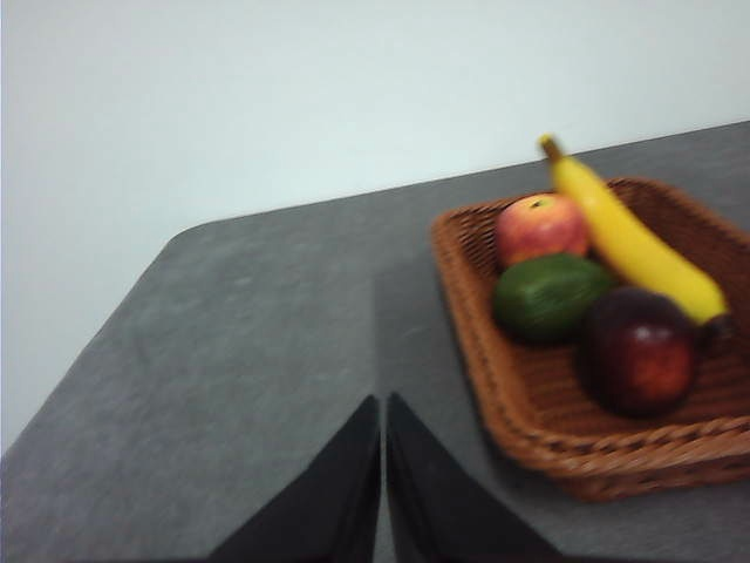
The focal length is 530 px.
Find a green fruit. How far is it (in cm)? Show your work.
Location: (543, 296)
Edges: (512, 332), (577, 257)
Size in pixels = √((577 − 512)² + (332 − 257)²) = 99 px
Actual size ≈ 6.5 cm
Depth = focal length × actual size / size in pixels = 530 × 6.5 / 99 = 34.8 cm
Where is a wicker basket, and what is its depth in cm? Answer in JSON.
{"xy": [602, 456], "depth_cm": 21.5}
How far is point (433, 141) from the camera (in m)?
0.70
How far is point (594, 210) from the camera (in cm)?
39.4
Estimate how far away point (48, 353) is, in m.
0.81
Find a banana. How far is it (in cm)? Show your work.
Location: (647, 263)
Edges: (603, 259), (639, 220)
Size in pixels = √((639 − 603)² + (259 − 220)²) = 53 px
Actual size ≈ 3.8 cm
Depth = focal length × actual size / size in pixels = 530 × 3.8 / 53 = 38.0 cm
